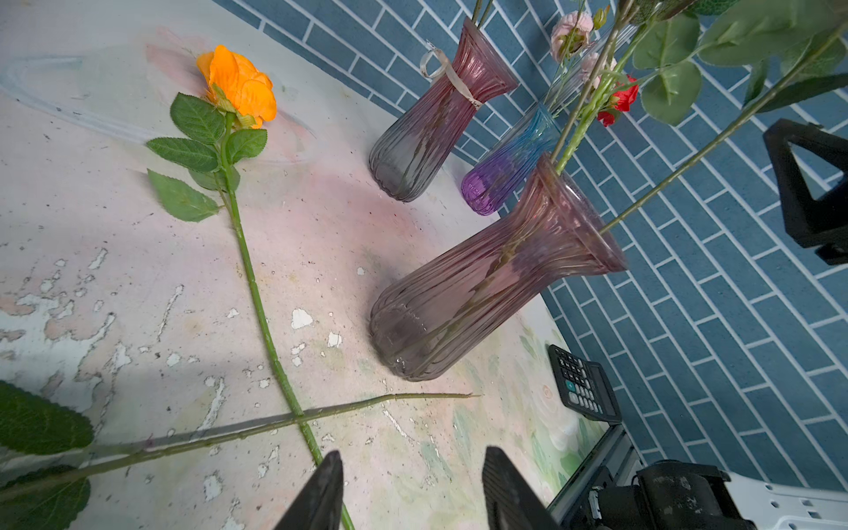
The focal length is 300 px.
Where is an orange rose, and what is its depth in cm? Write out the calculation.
Position in the image: (240, 85)
Edges: (219, 107), (254, 66)
Span in pixels = √((254 − 219)² + (107 − 66)²) = 54 px
Physical span ≈ 5.6 cm
Depth = focal length × physical span ÷ span in pixels = 300 × 5.6 ÷ 54 = 31.1 cm
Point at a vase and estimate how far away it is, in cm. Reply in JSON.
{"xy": [437, 312], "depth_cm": 27.1}
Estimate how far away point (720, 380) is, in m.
0.568
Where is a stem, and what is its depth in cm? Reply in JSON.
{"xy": [66, 477], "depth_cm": 14.0}
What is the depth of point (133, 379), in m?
0.179
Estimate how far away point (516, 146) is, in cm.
63.1
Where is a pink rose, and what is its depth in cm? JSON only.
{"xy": [578, 23], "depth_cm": 57.1}
